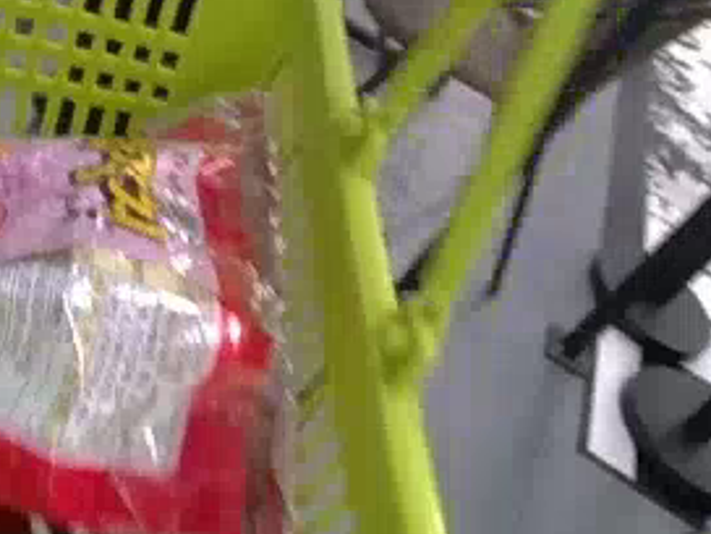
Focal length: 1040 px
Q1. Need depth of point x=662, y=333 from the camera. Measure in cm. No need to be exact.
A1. I'd estimate 220 cm.

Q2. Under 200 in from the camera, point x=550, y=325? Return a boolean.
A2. true

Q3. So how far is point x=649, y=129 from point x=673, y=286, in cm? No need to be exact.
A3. The distance is about 97 cm.

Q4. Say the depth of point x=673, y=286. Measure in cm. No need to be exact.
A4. Point x=673, y=286 sits about 213 cm away.

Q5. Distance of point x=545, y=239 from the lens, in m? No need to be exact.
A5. The camera is 2.31 m from point x=545, y=239.

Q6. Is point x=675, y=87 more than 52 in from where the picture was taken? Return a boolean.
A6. true

